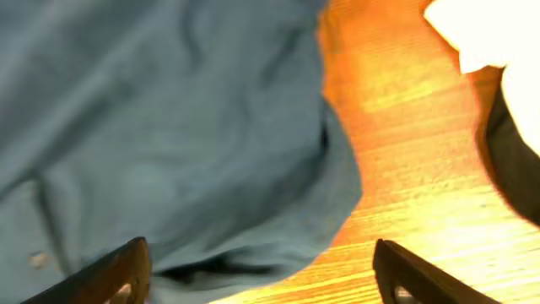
Question: Please report the left/right offset of the blue cloth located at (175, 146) from the gripper. Tell me briefly.
Answer: Estimate: 2.8 inches left.

Question: Camera distance of the black garment located at (515, 160)? Tell me briefly.
Answer: The black garment located at (515, 160) sits about 7.4 inches away.

Question: Tell me whether the black garment located at (515, 160) is left or right of the end effector. Tell me briefly.
Answer: The answer is right.

Question: How far must I push the gripper forward so the fingertips line up with the blue cloth? Tell me briefly.
Answer: Something like 4.6 inches.

